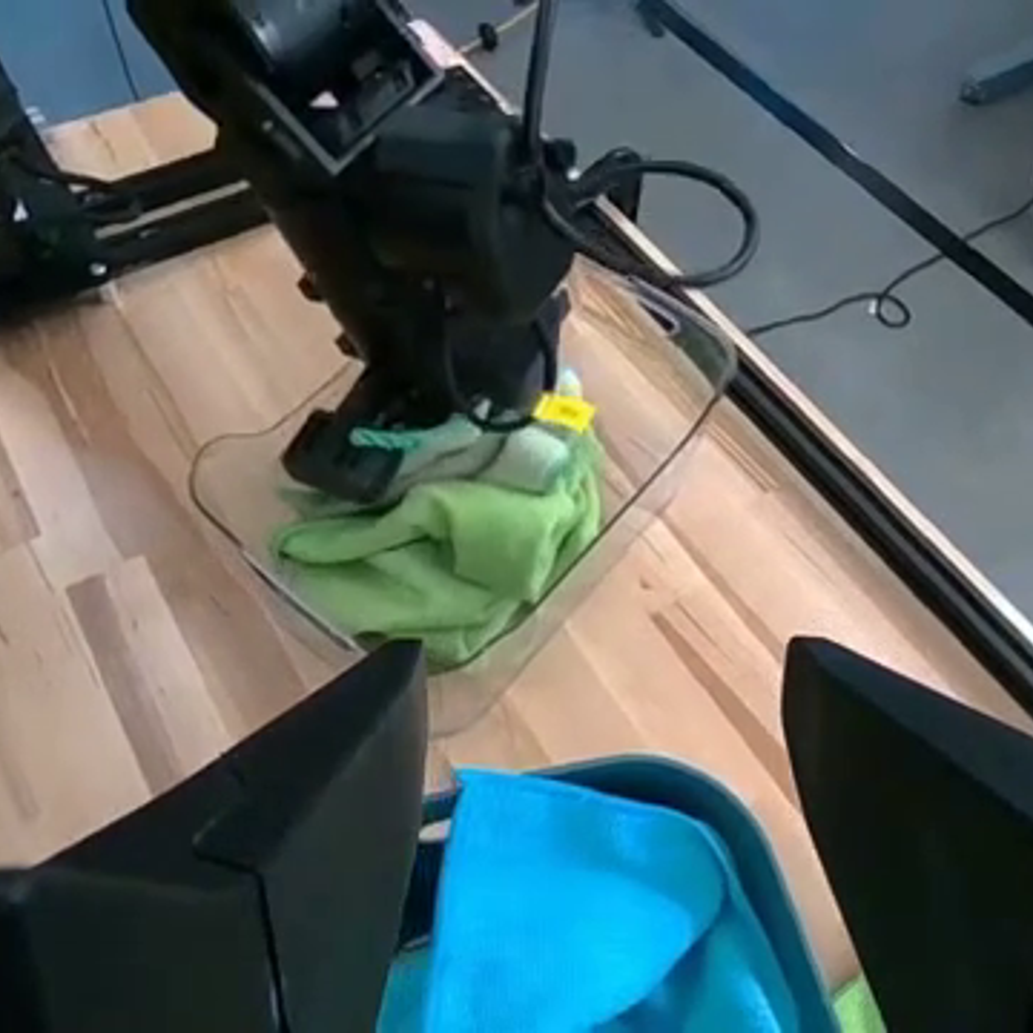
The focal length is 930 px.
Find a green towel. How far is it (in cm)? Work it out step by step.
Location: (428, 572)
Endpoints: (318, 611), (599, 527)
Size in pixels = √((599 − 318)² + (611 − 527)²) = 293 px
Real size ≈ 15.4 cm
Depth = focal length × real size ÷ size in pixels = 930 × 15.4 ÷ 293 = 48.9 cm
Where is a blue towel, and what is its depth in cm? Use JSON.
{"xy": [592, 931], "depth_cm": 32.4}
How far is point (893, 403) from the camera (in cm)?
175.5
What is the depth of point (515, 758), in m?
0.471
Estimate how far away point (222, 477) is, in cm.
55.6
